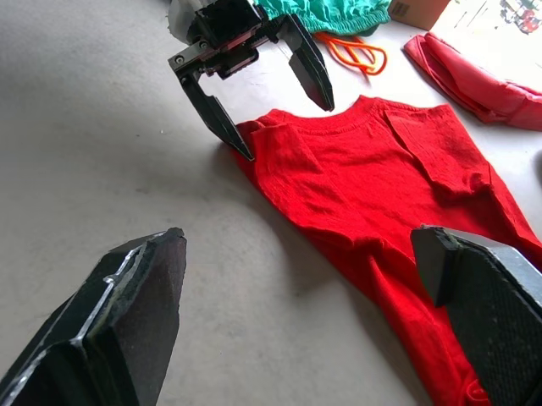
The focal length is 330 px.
In this picture, how far from the camera is the point at (279, 295), in cm? No need to be exact. Say it as you would aloud.
twenty centimetres
Need the farther of the point at (15, 45) and the point at (379, 306) from the camera.
the point at (15, 45)
is the point at (499, 315) more distant from the lens than the point at (235, 159)
Write 1 for yes and 0 for no.
0
So how far away from us is the point at (144, 105) in this picture, in cm? No need to be exact. Say it as you would aloud.
twenty-six centimetres
Where along the depth axis is the point at (404, 151), counting from the camera, in cm? No need to be exact. Say it as you would aloud.
thirty-two centimetres
Could you tell me how far apart the point at (15, 45) and the point at (404, 151) really are, in cm? No need to be exact. Say it as you would aloud.
thirty-five centimetres
